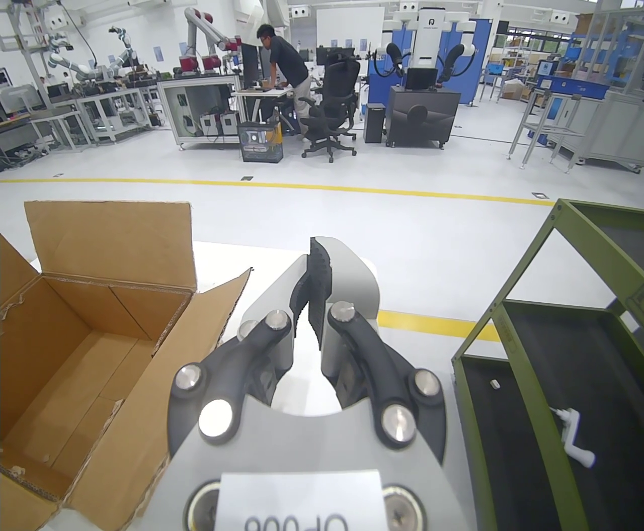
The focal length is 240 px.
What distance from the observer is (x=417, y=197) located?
207.4 cm

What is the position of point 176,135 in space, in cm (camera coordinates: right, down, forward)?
(-184.6, -169.1, 320.3)

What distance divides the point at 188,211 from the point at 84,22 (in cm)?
746.6

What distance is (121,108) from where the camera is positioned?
13.404ft

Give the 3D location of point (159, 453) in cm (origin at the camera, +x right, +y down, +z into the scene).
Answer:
(-10.7, 13.6, 16.2)

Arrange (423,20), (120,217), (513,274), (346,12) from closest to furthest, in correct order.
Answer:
(120,217), (513,274), (423,20), (346,12)

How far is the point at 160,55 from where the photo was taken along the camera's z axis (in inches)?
183.39

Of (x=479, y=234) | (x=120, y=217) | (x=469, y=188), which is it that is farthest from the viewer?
(x=469, y=188)

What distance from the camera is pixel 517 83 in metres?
4.771

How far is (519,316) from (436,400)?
815 mm

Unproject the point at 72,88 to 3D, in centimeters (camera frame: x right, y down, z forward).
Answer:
(-394.6, -285.1, 360.7)

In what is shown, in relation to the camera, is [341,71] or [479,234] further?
[341,71]

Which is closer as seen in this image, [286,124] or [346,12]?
[286,124]

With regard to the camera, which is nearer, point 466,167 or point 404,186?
point 404,186

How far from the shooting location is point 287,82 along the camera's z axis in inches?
120.31

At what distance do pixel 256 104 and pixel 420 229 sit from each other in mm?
2336

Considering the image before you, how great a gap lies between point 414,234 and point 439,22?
265.7cm

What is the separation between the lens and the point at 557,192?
212.0 centimetres

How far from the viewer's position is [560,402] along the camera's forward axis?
1.607 ft

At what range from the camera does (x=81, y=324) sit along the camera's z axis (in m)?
0.450

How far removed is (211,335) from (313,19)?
5.926 meters

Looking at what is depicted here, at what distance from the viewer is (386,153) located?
2.916m

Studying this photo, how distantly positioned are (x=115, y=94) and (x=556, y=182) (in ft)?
20.386
